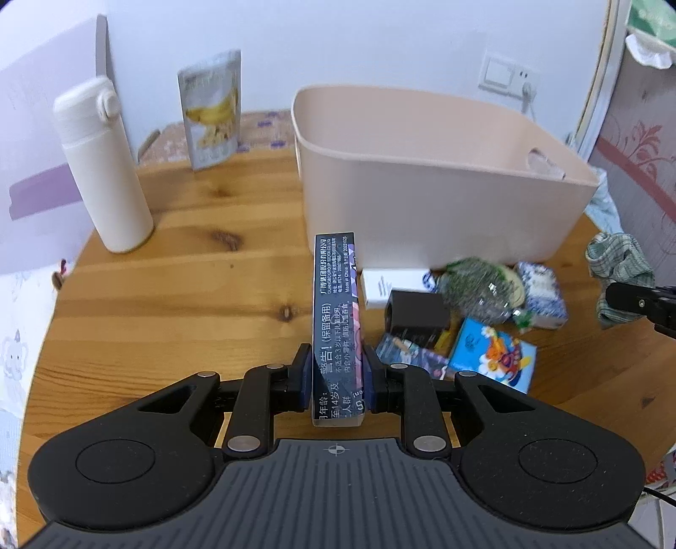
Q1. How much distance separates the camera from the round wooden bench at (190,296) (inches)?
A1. about 10.0in

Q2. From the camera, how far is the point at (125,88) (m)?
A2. about 0.457m

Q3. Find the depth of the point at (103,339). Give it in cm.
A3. about 21.5cm

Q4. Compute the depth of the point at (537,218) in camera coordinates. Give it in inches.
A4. about 9.1in

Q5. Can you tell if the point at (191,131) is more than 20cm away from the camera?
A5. yes

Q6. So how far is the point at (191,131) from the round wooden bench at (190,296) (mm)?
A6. about 243mm

